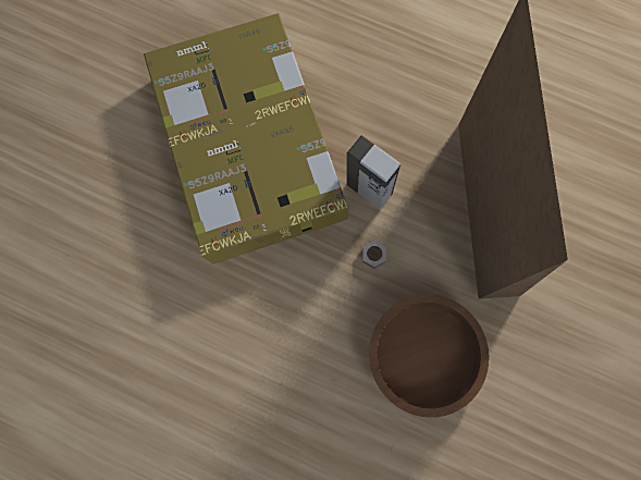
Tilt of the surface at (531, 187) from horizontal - 90 deg
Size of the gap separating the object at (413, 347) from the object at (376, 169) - 0.052 m
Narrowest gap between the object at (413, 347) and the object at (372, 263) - 0.023 m
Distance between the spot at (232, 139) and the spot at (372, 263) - 0.100 m
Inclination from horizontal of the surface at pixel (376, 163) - 1 deg
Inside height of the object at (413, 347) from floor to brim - 0.011 m
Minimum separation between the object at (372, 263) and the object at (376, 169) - 0.019 m
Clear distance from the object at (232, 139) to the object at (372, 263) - 0.018 m
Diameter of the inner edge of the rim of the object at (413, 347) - 0.052 m
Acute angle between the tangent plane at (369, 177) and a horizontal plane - 90 deg
